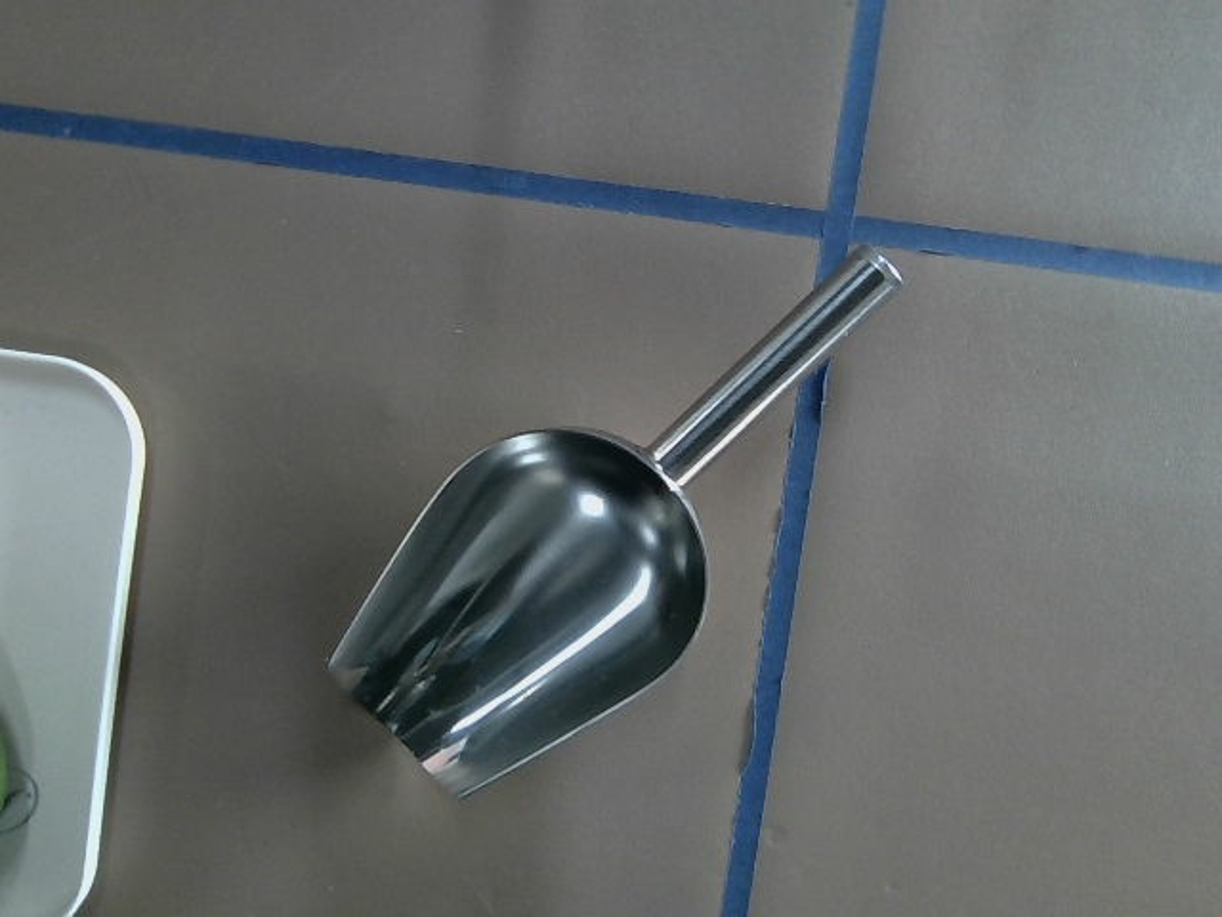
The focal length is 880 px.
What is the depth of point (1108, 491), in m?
0.328
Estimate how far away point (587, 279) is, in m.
0.328
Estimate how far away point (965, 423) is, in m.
0.327
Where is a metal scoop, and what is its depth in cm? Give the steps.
Location: (541, 591)
Endpoints: (397, 734), (877, 255)
Size in the image = √((877 - 397)² + (734 - 255)²) = 678 px
Actual size ≈ 23.4 cm
Depth = focal length × actual size / size in the image = 880 × 23.4 / 678 = 30.4 cm
